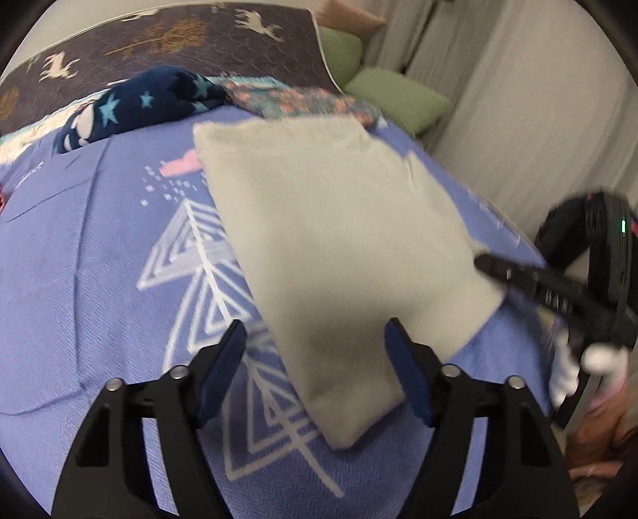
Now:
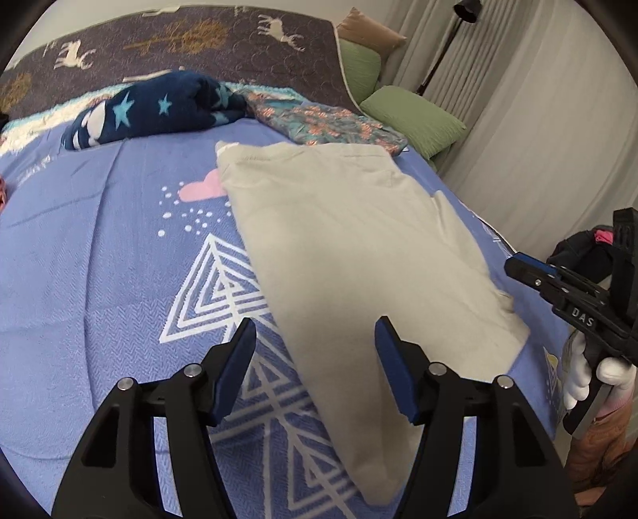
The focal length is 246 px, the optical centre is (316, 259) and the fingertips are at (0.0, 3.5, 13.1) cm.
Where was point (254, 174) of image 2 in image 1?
[227, 149]
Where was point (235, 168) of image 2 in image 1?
[209, 144]
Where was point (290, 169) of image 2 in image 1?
[261, 142]
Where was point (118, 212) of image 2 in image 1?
[106, 191]
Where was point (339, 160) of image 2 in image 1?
[308, 130]
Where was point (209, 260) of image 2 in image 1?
[184, 219]
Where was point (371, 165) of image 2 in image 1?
[341, 132]
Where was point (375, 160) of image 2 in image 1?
[344, 127]
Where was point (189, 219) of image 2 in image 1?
[169, 189]
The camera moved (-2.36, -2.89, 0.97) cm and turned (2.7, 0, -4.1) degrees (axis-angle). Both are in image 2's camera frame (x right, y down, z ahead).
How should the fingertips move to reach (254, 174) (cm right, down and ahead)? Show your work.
Match in image 1: (227, 149)
Lens distortion: too large to triangulate
Depth by eye ≈ 18.7 cm
Right of the camera ≈ -5.1 cm
Down from the camera ≈ -6.9 cm
Offset = (right, down, depth) - fingertips = (-5.1, -6.9, 18.7) - (0.0, 3.5, 13.1) = (-5.1, -10.4, 5.6) cm
Between the fingers? no
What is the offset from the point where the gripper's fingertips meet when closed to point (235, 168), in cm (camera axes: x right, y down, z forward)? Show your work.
Match in image 1: (209, 144)
Lens distortion: too large to triangulate
Depth by eye ≈ 18.3 cm
Right of the camera ≈ -6.6 cm
Down from the camera ≈ -7.4 cm
Offset = (right, down, depth) - fingertips = (-6.6, -7.4, 18.3) - (0.0, 3.5, 13.1) = (-6.6, -10.9, 5.2) cm
Between the fingers? no
